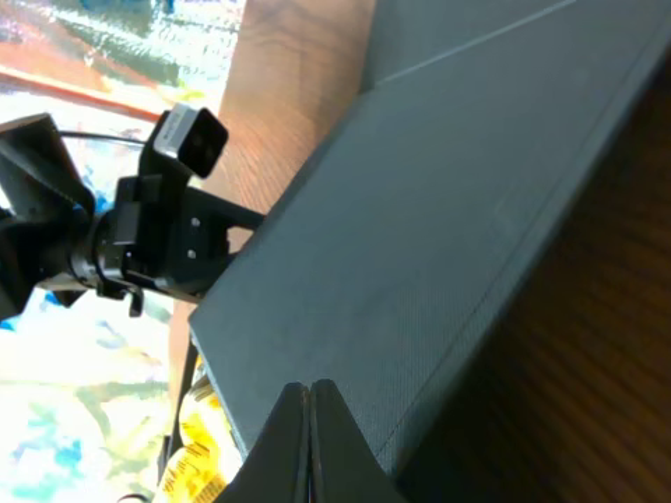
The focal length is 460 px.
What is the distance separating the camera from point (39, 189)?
281 millimetres

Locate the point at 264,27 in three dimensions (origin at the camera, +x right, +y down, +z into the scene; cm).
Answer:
(-9.3, -29.4, 58.5)

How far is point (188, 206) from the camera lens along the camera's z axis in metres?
0.28

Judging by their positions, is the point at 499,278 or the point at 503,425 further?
the point at 503,425

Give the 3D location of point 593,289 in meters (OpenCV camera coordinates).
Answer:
(0.072, 0.011, 0.132)

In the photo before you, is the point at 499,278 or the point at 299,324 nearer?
the point at 499,278

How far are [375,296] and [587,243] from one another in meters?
0.06

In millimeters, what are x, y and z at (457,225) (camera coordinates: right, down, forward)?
(37, -8, 143)

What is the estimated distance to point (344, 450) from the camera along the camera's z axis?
2.52 inches

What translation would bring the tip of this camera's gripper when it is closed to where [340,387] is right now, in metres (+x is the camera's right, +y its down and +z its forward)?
(0.008, 0.006, 0.041)

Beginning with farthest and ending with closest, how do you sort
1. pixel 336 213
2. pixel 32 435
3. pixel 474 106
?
pixel 32 435 > pixel 336 213 > pixel 474 106

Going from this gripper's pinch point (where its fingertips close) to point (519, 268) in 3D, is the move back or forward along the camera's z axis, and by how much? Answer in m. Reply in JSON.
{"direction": "forward", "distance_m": 0.021}

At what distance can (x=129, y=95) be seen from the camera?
101.5cm

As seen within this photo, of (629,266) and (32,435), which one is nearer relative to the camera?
(629,266)

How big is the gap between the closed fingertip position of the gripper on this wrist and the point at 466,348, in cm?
4.4

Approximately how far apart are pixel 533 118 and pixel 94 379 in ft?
5.14

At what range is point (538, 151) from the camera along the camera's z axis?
0.14 metres

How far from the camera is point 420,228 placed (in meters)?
0.16

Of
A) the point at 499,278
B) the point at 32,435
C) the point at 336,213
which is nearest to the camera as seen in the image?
the point at 499,278

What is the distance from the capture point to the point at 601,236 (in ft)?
0.44

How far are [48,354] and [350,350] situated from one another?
4.806ft

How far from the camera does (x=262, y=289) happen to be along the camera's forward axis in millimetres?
209

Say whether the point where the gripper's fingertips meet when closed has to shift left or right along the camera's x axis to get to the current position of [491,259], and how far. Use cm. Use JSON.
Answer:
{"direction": "right", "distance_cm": 4.8}

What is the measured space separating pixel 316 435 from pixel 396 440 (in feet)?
0.15

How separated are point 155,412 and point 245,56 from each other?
4.333 ft

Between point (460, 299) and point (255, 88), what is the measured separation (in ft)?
1.72

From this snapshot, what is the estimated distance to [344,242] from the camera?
0.612ft
